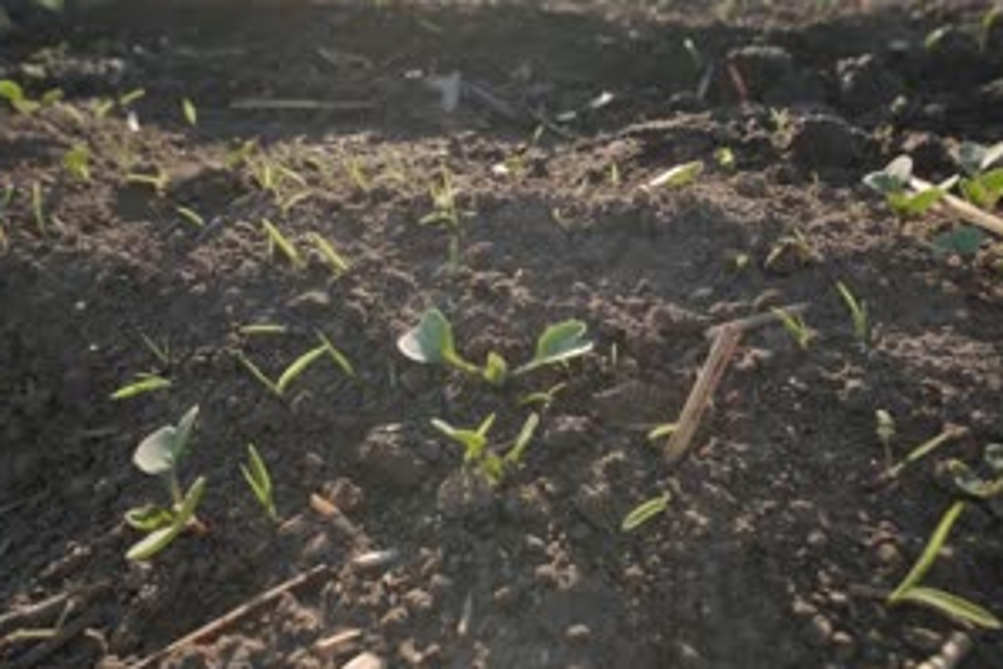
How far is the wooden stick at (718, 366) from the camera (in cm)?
22.1
